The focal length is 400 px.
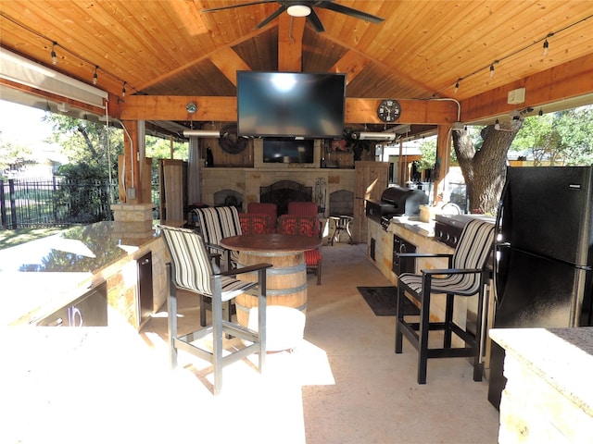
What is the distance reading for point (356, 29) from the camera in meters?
4.14

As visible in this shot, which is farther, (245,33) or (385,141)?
(385,141)

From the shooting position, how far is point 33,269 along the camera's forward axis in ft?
7.84

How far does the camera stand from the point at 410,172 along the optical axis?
1377cm

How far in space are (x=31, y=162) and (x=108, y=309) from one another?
447 inches

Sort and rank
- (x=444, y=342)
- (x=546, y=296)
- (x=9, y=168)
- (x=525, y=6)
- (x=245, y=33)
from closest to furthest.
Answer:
(x=546, y=296) → (x=525, y=6) → (x=444, y=342) → (x=245, y=33) → (x=9, y=168)

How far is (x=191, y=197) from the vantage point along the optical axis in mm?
9430

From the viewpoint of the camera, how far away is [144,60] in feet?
13.2

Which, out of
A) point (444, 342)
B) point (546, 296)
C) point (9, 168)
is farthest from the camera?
point (9, 168)

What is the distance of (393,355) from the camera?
127 inches

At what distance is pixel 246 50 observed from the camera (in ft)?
17.8

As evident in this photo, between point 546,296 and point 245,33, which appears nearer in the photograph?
point 546,296

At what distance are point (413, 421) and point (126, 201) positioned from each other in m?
3.76

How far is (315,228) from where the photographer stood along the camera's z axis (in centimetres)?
513

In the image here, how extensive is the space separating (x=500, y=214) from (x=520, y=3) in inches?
55.9

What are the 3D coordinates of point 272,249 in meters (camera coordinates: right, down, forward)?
(-0.18, 0.21, 3.06)

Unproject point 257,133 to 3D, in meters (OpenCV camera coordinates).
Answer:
(-0.43, -0.96, 4.35)

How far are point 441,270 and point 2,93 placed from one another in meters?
3.39

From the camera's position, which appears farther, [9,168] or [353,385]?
[9,168]

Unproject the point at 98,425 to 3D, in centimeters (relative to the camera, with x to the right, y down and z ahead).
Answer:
(-51, 52, 103)

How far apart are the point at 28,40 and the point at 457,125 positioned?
14.3 ft

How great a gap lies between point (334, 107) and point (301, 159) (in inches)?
205

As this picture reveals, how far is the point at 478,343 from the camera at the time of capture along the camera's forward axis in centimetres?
281
